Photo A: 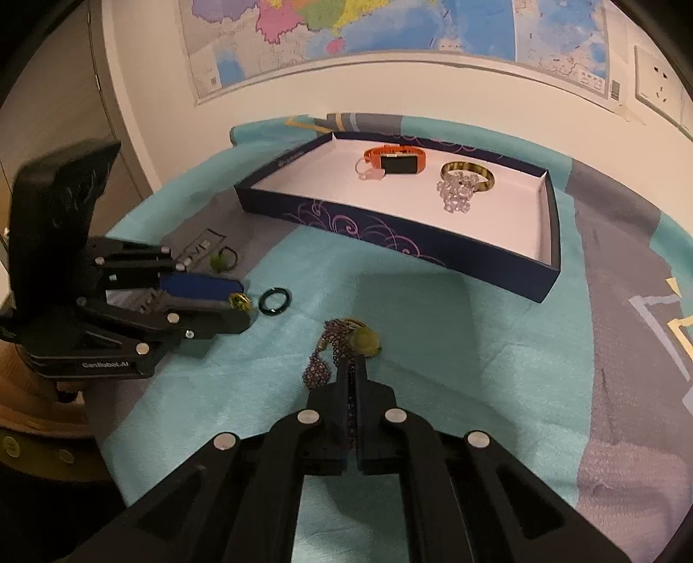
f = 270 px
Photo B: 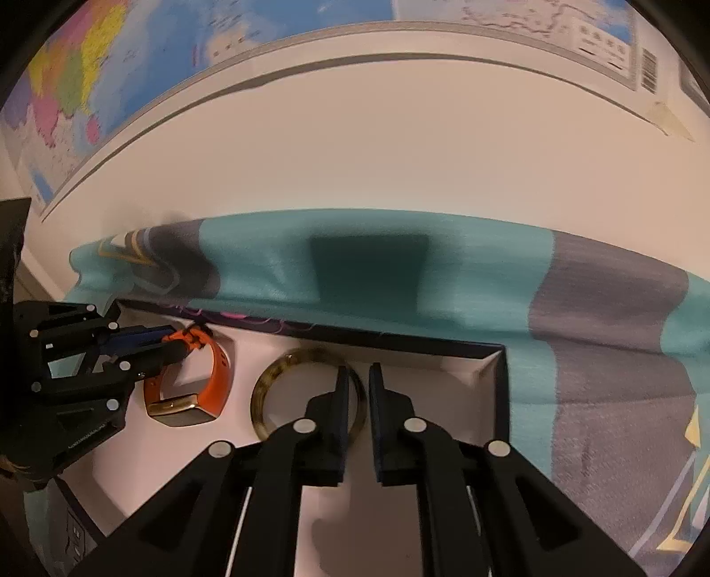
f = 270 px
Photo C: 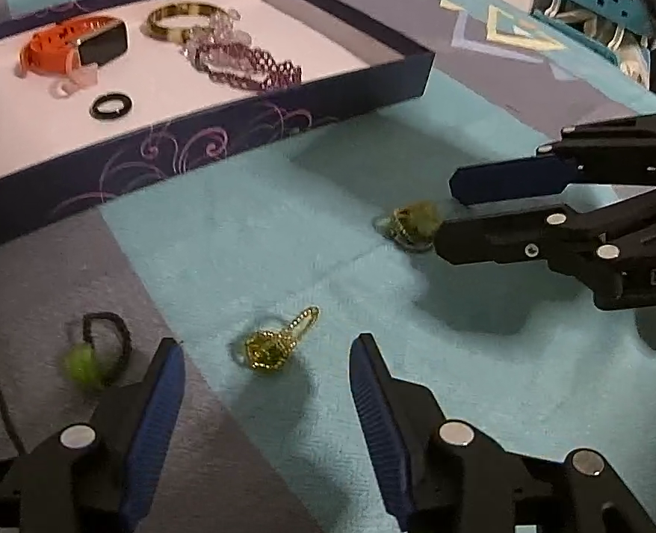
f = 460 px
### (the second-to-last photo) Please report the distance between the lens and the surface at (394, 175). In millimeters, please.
143

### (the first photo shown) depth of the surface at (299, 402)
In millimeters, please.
128

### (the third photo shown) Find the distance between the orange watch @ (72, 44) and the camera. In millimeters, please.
214

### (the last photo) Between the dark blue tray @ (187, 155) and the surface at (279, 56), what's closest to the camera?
dark blue tray @ (187, 155)

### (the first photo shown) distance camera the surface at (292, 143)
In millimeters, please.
428

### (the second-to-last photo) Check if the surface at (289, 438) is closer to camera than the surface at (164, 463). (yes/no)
Yes

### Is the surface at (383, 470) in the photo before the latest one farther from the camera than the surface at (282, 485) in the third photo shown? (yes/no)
No

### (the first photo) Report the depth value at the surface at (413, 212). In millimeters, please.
221

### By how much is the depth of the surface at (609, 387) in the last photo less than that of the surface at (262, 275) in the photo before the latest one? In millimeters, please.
42

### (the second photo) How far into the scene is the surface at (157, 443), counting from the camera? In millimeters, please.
127

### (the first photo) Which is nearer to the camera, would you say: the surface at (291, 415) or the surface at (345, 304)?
surface at (291, 415)

